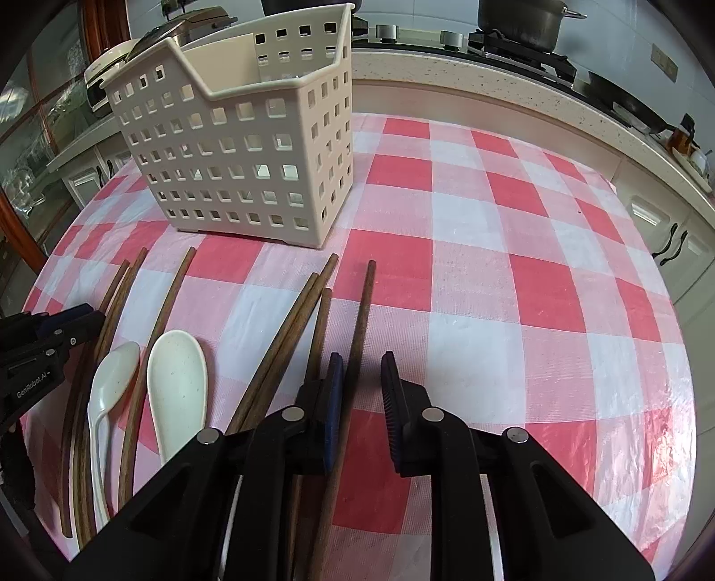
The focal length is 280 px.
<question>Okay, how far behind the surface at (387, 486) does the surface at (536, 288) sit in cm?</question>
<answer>5.7 centimetres</answer>
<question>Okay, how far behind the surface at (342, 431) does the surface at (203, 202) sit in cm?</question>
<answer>4.3 centimetres</answer>
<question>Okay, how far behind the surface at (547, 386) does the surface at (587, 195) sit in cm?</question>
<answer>10.9 centimetres</answer>
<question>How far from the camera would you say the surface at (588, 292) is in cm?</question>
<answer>15.3 centimetres</answer>
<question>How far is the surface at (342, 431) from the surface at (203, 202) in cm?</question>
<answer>16.3 centimetres</answer>
